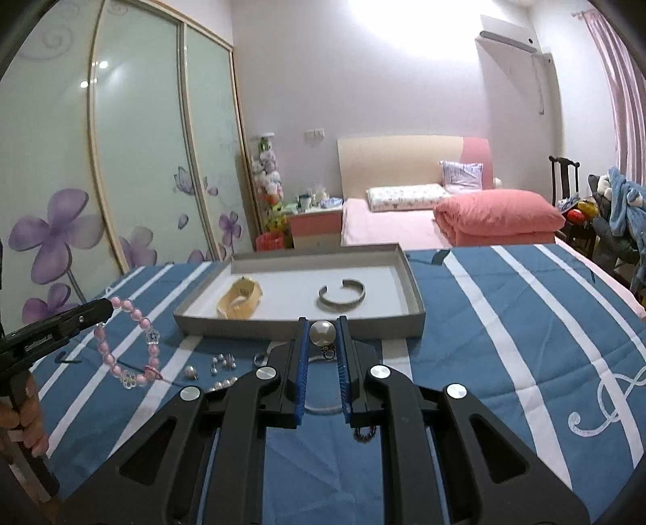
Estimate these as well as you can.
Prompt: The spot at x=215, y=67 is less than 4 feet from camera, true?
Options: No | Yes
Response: No

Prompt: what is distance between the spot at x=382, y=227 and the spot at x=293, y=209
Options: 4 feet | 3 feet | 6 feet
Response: 3 feet

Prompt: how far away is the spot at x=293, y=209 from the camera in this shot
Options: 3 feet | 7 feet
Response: 7 feet

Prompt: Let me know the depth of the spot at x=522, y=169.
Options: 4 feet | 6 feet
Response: 6 feet

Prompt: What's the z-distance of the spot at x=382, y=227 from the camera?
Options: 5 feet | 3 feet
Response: 5 feet

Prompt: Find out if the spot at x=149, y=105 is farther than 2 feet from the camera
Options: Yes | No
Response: Yes

